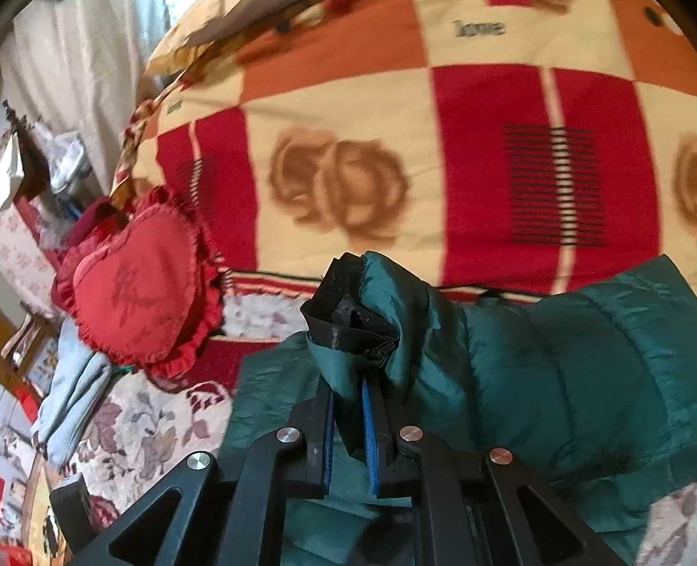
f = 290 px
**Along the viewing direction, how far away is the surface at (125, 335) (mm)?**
About 454 millimeters

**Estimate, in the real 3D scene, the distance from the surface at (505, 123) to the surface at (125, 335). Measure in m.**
About 0.709 meters

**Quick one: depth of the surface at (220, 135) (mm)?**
About 392 millimeters

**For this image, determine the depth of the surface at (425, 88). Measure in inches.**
About 10.4 inches

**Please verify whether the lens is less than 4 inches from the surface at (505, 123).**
No

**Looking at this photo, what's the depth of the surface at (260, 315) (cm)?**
About 47.2 centimeters

